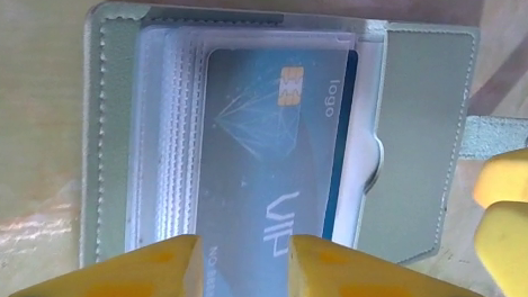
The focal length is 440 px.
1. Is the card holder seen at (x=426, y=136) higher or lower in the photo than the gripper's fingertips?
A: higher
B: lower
A
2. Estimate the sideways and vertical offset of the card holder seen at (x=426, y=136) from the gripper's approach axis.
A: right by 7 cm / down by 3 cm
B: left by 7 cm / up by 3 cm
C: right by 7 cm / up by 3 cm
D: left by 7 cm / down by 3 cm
A
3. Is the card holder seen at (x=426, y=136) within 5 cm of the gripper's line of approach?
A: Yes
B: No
B
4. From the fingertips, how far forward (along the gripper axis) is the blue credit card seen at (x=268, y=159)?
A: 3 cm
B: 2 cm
A
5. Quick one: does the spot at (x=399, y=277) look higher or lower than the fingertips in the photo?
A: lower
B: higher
A
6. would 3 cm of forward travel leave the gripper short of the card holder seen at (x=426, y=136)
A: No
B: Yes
B
